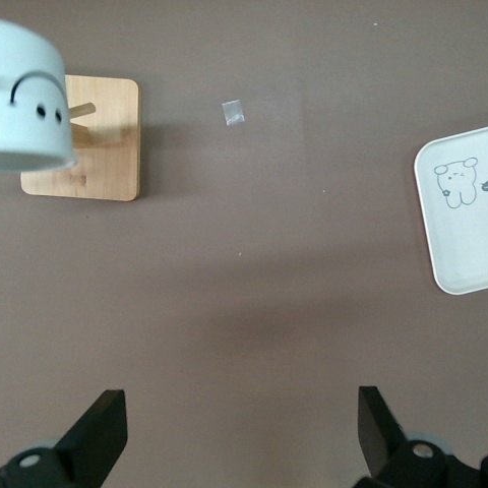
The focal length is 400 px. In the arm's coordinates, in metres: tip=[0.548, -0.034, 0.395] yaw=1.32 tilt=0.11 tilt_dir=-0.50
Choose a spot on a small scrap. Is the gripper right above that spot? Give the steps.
Small scrap: pixel (234, 113)
Going straight down, the gripper lands at: (269, 238)
Offset right in the image ≈ -0.044 m
Offset up in the image ≈ 0.171 m
Image right, in the arm's axes = (cos(yaw), sin(yaw)) = (cos(1.32), sin(1.32)) = (0.248, 0.969)
Image up, in the arm's axes = (-sin(yaw), cos(yaw)) = (-0.969, 0.248)
Move = offset right × image right + offset up × image up = -0.044 × (0.248, 0.969) + 0.171 × (-0.969, 0.248) = (-0.177, 0.000) m
New position = tip + move = (0.548, -0.034) + (-0.177, 0.000) = (0.371, -0.034) m
Length of the move = √((-0.177)² + 0.000²) = 0.177 m
Lined up (within 0.02 m)? 0.177 ≥ 0.02, so no
